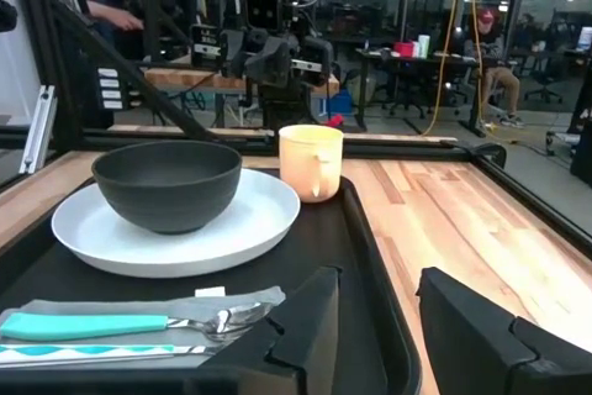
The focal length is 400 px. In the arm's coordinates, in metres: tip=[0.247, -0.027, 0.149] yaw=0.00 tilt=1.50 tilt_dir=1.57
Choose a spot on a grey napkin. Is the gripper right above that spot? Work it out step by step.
Grey napkin: pixel (107, 307)
Going straight down, the gripper lands: below the image
Offset right in the image ~ -0.197 m
Offset up in the image ~ 0.168 m
Image right, in the arm's axes = (cos(yaw), sin(yaw)) = (cos(0.00), sin(0.00)) = (1.000, 0.000)
Image up, in the arm's axes = (-sin(yaw), cos(yaw)) = (0.000, 1.000)
Move = offset right * image right + offset up * image up = -0.197 * (1.000, 0.000) + 0.168 * (0.000, 1.000) = (-0.197, 0.168) m
New position = tip + move = (0.247, -0.027) + (-0.197, 0.168) = (0.050, 0.141) m
Distance to move = sqrt((-0.197)**2 + 0.168**2) = 0.259 m
Lined up (within 0.02 m)? 0.259 >= 0.02, so no
